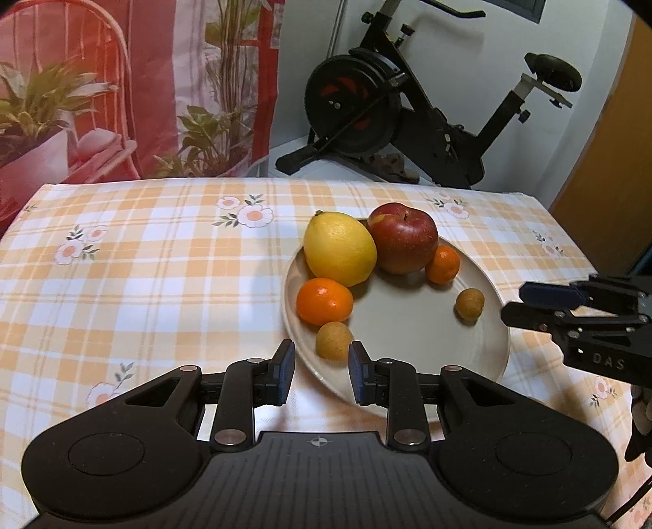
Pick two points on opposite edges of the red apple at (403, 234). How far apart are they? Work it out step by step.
True size ~ 6.2 cm
Endpoints: (395, 202), (413, 271)
Size in pixels = sqrt((413 - 395)**2 + (271 - 202)**2) = 71 px
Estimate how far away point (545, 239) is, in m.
0.381
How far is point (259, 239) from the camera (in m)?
0.291
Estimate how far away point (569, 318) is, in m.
0.140
